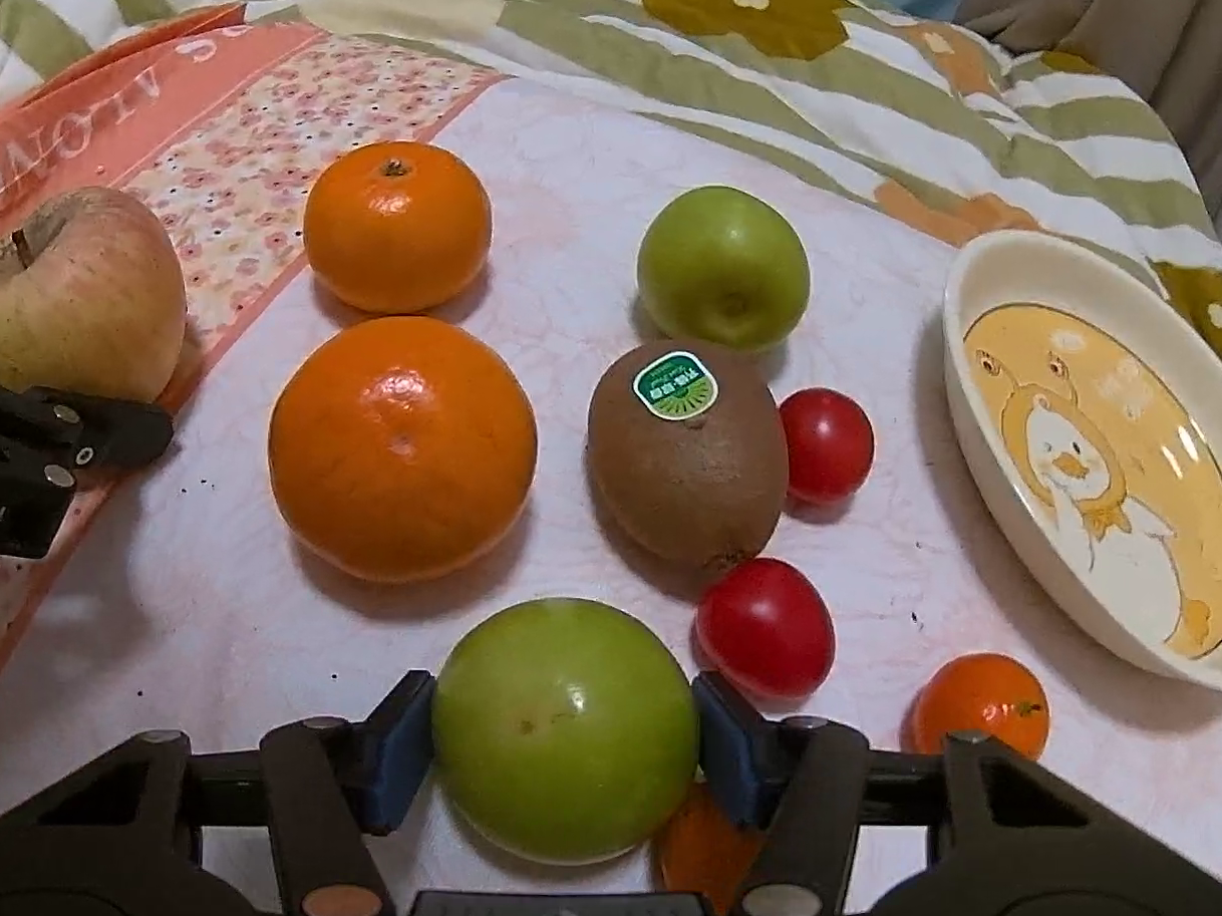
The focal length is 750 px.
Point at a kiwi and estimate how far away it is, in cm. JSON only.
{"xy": [684, 467], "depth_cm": 17.2}
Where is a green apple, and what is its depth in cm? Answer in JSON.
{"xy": [561, 715], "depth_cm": 11.1}
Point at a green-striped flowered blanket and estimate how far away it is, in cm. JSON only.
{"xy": [611, 0], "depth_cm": 73.5}
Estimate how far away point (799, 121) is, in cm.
64.4
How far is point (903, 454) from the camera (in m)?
0.225
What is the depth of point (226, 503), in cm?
19.0
